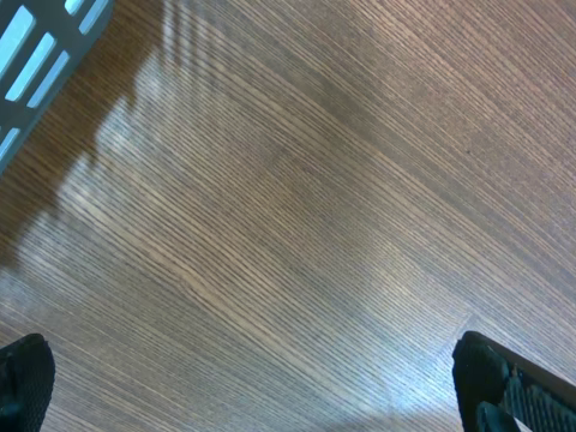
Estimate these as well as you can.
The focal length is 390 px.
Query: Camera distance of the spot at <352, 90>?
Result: 23.1cm.
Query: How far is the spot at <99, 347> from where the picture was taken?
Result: 21.1cm.
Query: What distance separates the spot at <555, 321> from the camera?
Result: 27.7cm.
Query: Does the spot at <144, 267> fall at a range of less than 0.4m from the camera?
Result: Yep.
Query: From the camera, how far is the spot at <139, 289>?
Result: 21.4cm.
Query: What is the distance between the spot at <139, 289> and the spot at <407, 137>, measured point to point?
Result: 18.1cm.
